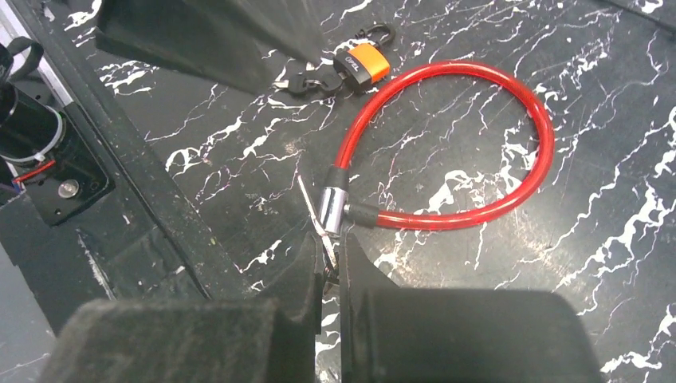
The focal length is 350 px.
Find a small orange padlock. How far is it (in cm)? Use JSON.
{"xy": [359, 63], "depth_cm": 34.2}
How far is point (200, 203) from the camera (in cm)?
33.0
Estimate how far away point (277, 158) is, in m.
0.340
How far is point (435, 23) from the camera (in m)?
0.385
